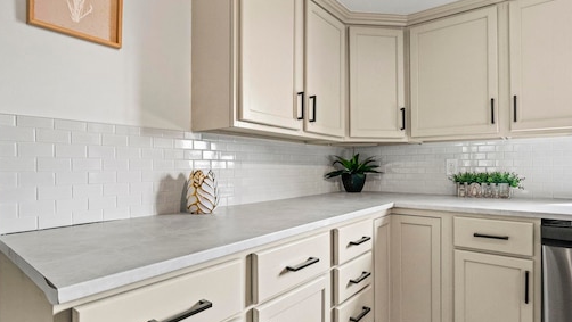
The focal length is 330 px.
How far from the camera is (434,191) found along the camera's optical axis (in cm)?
252

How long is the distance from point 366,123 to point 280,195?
796mm

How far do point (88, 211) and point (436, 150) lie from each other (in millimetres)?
2295

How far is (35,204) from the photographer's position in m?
1.21

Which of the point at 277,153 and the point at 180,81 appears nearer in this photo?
the point at 180,81

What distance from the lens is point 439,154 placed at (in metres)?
2.52

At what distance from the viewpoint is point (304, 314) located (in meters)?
1.33

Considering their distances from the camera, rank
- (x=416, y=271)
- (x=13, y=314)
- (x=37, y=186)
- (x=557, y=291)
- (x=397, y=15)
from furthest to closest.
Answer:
(x=397, y=15) → (x=416, y=271) → (x=557, y=291) → (x=37, y=186) → (x=13, y=314)

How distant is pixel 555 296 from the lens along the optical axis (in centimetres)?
153

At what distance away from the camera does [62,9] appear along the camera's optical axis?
1.30 m

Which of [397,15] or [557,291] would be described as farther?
[397,15]

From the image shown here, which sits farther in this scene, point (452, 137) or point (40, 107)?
point (452, 137)

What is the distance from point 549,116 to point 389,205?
1035 millimetres

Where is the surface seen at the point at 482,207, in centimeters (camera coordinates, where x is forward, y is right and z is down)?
(175, 105, 25)

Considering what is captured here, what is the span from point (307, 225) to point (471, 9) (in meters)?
1.85

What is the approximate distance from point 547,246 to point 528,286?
0.23 meters

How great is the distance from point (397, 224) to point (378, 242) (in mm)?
213

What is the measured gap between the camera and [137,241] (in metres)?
1.04

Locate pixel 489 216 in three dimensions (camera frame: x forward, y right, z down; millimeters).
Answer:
(1726, 1080, 297)

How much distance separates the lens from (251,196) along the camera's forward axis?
2023 mm

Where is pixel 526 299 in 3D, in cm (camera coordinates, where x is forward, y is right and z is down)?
(160, 120, 69)

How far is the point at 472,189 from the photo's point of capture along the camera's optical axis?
2273 mm

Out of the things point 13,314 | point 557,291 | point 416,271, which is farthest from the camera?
point 416,271
